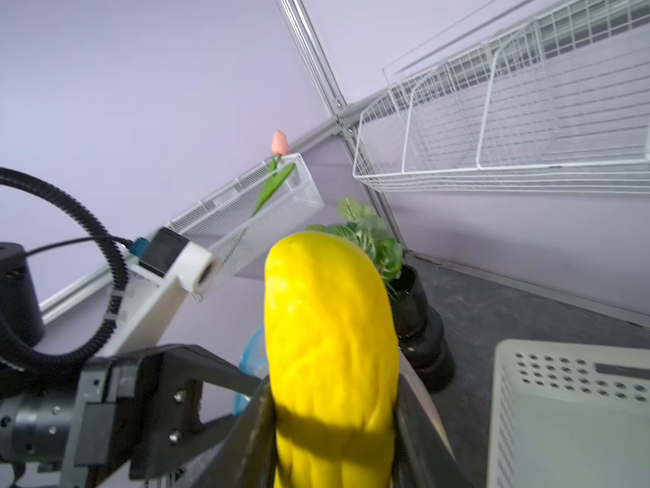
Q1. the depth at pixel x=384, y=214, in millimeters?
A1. It's 741 millimeters away.

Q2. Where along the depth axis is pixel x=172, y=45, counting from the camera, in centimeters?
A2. Pixel x=172, y=45 sits about 51.5 centimeters away.

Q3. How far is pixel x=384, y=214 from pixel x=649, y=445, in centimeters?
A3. About 56.1 centimeters.

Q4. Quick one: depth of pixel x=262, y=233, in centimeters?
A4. The depth is 48.7 centimeters.

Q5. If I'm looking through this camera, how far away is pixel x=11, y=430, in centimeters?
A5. The camera is 15.5 centimeters from pixel x=11, y=430.

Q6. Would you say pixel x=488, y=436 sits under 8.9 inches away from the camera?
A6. nope

